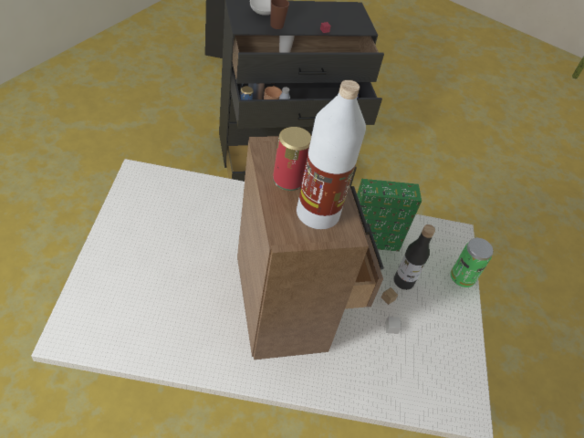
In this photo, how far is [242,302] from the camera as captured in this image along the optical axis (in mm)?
1516

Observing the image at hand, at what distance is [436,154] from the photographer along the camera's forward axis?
3.33 m

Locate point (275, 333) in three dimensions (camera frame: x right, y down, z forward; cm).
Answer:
(-3.9, 26.2, 133.1)

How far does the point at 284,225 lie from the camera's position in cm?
113.4

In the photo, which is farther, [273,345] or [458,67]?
[458,67]

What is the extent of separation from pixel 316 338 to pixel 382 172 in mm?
1918

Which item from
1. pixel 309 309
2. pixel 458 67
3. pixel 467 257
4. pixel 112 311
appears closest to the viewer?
pixel 309 309

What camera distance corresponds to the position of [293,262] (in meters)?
1.12

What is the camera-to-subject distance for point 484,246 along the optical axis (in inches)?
61.38

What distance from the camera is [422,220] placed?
5.870 ft

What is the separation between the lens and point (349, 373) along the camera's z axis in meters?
1.43

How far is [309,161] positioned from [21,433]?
1.66 metres

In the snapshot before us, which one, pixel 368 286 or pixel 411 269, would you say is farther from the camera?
pixel 411 269

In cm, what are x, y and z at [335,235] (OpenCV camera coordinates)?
(8.4, 3.3, 113.4)

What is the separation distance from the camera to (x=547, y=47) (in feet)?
13.98

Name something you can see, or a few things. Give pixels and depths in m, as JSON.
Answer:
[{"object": "can", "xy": [291, 158], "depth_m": 1.121}, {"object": "box", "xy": [389, 210], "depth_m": 1.559}]

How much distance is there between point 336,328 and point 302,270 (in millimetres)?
275

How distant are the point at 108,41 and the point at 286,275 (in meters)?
2.97
